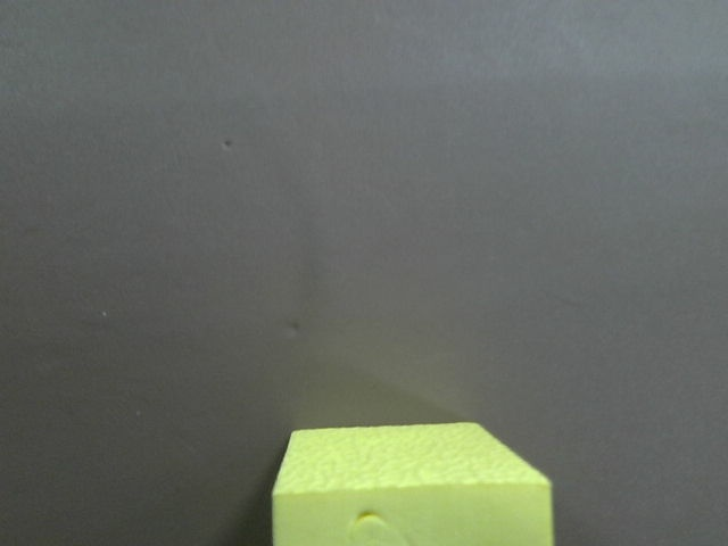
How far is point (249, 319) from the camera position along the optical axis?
17.3 cm

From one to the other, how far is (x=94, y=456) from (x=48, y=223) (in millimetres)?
76

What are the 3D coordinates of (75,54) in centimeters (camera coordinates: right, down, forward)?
(-9.6, -7.4, 17.6)

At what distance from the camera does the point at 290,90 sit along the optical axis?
7.07 inches

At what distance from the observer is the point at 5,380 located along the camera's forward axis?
0.166m

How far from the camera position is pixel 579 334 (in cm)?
17.9

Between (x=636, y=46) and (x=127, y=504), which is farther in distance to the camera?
(x=636, y=46)

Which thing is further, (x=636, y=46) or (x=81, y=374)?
(x=636, y=46)

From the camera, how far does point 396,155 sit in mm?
180

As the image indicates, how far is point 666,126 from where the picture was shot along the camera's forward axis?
0.187 m

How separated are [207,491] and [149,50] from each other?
0.146 metres

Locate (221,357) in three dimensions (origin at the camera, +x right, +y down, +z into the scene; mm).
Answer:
(-46, 26, 171)

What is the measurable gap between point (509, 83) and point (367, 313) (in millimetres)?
94

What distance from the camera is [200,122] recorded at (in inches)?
6.96

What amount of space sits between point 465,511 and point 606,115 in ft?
0.473

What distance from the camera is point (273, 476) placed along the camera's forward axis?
0.555ft

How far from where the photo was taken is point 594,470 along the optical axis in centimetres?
17.6

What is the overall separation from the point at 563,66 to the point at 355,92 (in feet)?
0.244

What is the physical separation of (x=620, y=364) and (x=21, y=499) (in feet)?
0.651

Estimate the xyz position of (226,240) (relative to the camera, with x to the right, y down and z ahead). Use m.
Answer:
(-0.045, -0.012, 0.174)
